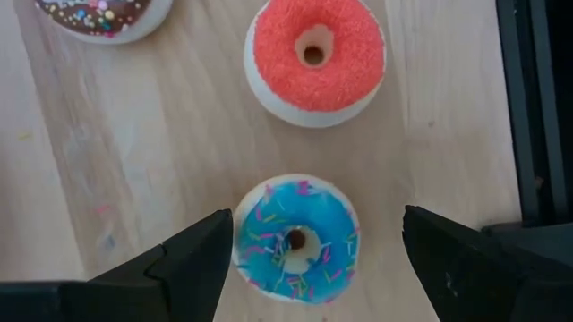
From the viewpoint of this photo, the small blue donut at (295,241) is 110 millimetres away.
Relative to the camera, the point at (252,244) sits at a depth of 98 millimetres.
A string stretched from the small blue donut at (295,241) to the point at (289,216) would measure 15 millimetres.
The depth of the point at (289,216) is 100 millimetres.
